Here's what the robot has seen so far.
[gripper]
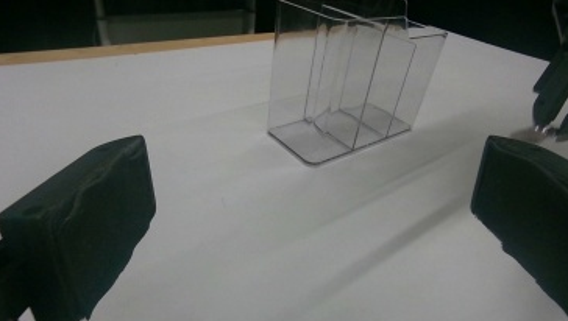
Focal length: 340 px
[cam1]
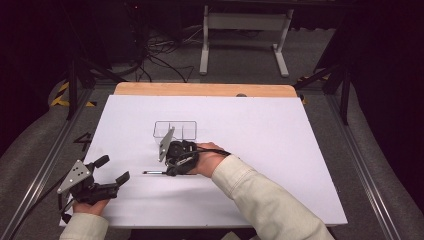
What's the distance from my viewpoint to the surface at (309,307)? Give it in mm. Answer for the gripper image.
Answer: 154 mm
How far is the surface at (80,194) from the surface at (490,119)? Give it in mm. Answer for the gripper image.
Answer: 386 mm
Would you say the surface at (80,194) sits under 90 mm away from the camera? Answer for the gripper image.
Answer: yes
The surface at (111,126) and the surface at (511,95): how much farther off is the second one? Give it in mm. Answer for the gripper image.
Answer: 151 mm
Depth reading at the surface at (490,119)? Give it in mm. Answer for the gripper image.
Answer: 349 mm
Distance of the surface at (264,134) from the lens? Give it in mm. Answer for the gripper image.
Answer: 278 mm
